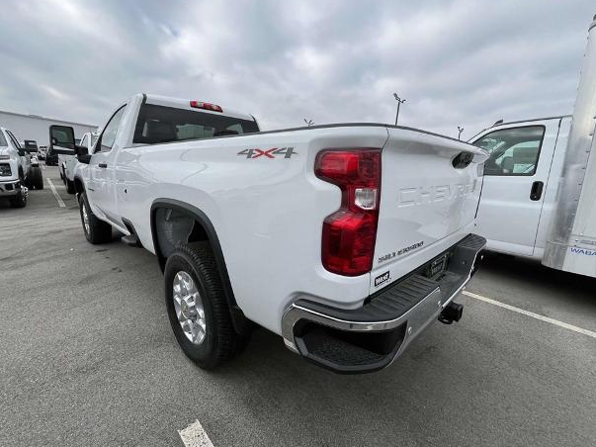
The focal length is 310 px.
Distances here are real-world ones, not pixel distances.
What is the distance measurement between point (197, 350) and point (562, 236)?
373 cm

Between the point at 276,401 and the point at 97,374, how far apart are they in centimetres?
128

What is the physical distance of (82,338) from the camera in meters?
2.59

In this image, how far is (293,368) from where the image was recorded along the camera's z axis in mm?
2319

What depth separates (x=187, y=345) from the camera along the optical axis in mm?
2304

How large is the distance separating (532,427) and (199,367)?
2.18 meters

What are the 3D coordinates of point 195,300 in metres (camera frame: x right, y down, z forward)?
(-0.72, 0.54, 2.19)

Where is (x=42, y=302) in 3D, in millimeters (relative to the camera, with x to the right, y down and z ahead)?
(-2609, 804, 3199)

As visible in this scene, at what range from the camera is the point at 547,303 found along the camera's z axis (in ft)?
11.8

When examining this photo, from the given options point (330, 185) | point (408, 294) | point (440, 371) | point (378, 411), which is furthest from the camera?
point (440, 371)

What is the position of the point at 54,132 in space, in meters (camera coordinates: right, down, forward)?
(-8.23, -3.10, 10.59)

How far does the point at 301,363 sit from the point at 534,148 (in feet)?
12.5

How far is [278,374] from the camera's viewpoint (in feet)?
7.37

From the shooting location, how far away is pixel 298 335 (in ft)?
4.84

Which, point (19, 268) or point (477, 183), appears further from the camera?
point (19, 268)

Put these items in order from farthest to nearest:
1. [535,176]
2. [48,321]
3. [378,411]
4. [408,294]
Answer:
[535,176]
[48,321]
[378,411]
[408,294]

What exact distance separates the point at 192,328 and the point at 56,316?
1.62 metres

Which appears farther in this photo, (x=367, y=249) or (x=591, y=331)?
(x=591, y=331)

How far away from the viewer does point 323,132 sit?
132 centimetres

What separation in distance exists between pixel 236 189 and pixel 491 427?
6.78ft

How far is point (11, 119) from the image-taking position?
1744 inches

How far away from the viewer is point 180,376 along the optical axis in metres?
2.19

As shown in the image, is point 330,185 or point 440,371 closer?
point 330,185
